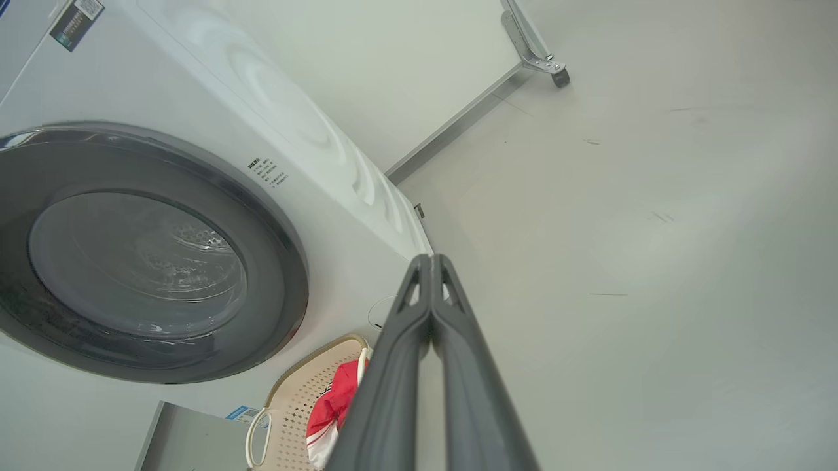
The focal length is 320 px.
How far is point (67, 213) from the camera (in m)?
0.422
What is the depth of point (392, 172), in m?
1.233
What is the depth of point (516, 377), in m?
0.546
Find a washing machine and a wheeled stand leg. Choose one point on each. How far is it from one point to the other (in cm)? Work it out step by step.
Washing machine: pixel (213, 237), depth ≈ 51.9 cm
Wheeled stand leg: pixel (542, 64), depth ≈ 99.2 cm
Gap across the image ≈ 93.1 cm
Depth gap = 99.2 − 51.9 = 47.3 cm
Straight-line distance = √(gap across the image² + depth gap²) = √(93.1² + 47.3²) = 104.4 cm
